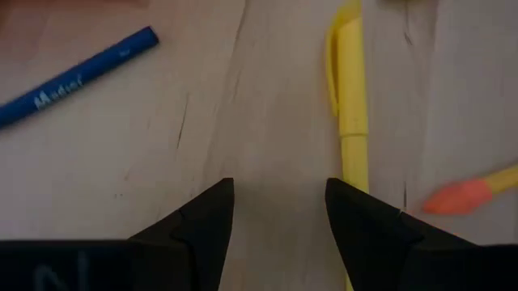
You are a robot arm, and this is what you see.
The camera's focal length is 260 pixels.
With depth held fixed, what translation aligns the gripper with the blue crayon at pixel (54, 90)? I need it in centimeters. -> Roughly 10.2 cm to the left and 4.0 cm up.
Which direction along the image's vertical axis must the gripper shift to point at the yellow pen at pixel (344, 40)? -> Shift up, then it points at the yellow pen at pixel (344, 40).
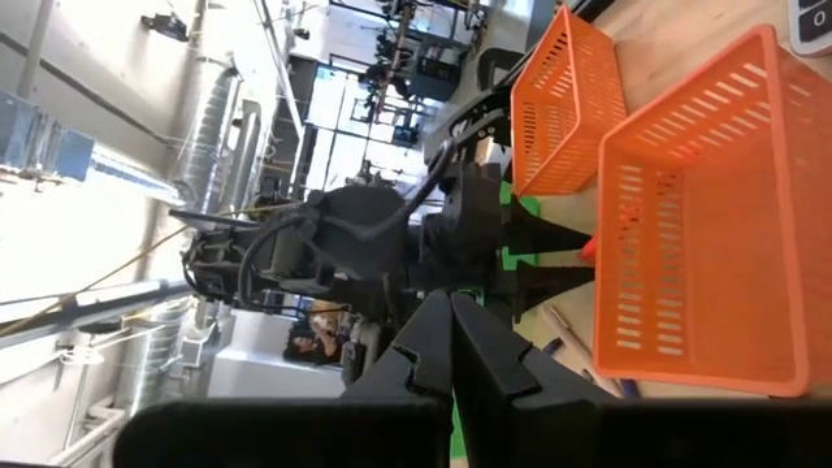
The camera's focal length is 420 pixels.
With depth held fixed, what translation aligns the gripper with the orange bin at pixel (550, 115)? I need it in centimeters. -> Roughly 13.9 cm to the right and 2.0 cm up.
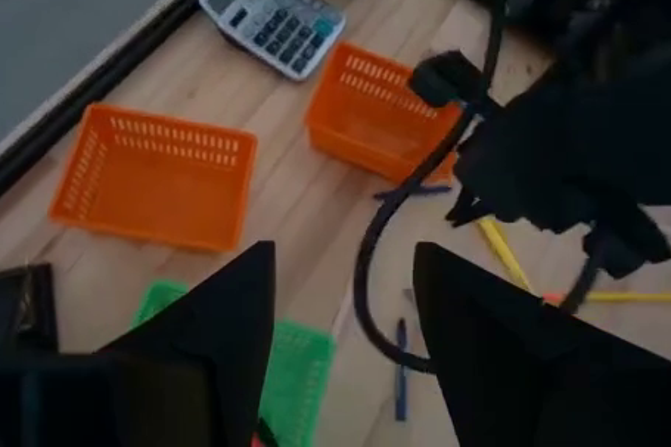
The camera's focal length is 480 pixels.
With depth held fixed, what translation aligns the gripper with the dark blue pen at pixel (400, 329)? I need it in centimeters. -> Roughly 7.3 cm to the right and 22.2 cm down.
